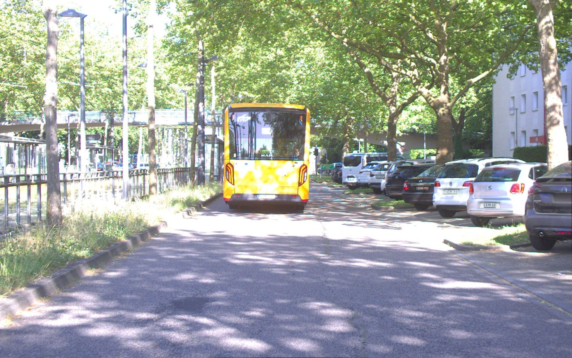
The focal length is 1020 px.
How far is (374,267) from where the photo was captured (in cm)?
1481

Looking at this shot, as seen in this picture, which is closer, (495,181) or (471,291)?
(471,291)

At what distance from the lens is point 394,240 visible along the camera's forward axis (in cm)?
2006

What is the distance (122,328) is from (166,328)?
1.33 ft

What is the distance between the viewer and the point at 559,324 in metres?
9.76

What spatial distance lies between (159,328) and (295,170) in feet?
66.5

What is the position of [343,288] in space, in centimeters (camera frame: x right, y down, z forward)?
(71, 136, 1232)

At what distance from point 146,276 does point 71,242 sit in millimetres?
1870

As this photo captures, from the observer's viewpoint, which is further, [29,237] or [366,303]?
[29,237]

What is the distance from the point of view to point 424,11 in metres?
38.2

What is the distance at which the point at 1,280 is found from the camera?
33.2 ft

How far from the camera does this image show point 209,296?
1134 centimetres

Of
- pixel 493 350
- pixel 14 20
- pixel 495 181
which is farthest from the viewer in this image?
pixel 14 20

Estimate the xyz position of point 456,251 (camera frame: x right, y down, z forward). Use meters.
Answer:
(3.00, 1.32, 17.75)

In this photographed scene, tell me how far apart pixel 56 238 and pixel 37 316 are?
4975 millimetres

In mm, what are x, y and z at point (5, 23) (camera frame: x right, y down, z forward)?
(-13745, -7432, 50372)

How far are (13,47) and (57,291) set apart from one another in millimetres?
41612

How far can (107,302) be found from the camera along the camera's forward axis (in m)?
10.7

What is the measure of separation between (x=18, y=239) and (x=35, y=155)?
2041 inches

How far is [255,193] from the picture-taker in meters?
29.4

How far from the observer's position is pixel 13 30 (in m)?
51.3

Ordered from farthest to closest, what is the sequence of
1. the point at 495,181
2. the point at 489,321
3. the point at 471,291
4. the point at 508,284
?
the point at 495,181 > the point at 508,284 > the point at 471,291 > the point at 489,321

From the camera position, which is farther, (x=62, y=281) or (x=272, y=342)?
(x=62, y=281)
